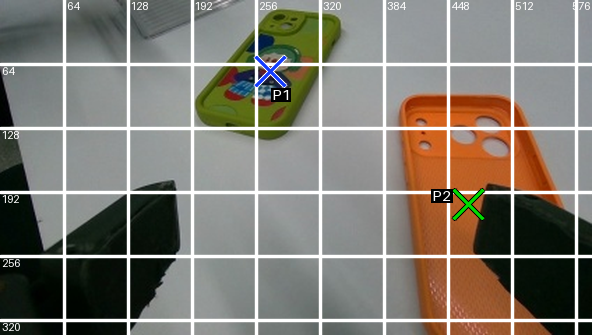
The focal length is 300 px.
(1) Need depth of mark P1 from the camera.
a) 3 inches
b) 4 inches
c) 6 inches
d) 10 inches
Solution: d
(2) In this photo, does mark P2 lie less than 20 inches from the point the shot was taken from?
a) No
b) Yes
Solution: b
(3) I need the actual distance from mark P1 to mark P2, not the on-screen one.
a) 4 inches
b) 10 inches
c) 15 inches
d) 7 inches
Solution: d
